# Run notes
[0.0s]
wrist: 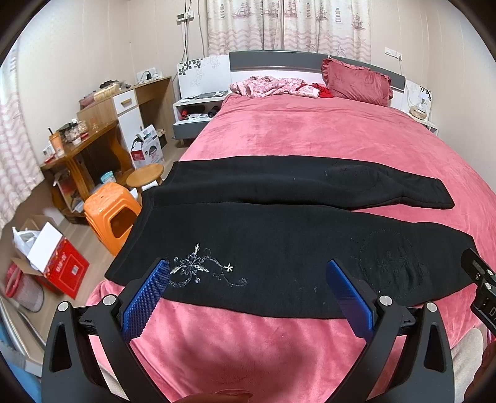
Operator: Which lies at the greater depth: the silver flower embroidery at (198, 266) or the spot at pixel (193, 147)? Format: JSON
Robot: {"value": "spot at pixel (193, 147)"}
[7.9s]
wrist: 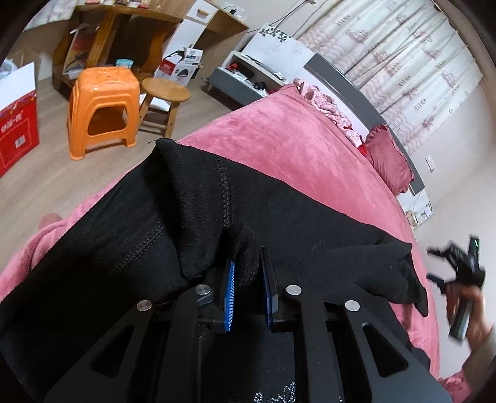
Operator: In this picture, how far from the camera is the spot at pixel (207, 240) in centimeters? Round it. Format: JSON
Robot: {"value_cm": 11}
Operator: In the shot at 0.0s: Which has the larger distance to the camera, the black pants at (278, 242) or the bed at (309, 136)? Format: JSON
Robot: {"value": "bed"}
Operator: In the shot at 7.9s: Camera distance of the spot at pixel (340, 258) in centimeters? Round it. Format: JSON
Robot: {"value_cm": 15}
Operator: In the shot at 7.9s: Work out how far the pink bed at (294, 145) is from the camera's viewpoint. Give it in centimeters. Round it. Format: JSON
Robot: {"value_cm": 35}
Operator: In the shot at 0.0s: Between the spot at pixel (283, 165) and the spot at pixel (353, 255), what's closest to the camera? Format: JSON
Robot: {"value": "spot at pixel (353, 255)"}
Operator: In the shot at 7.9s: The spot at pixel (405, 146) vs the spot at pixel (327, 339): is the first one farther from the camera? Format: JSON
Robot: {"value": true}
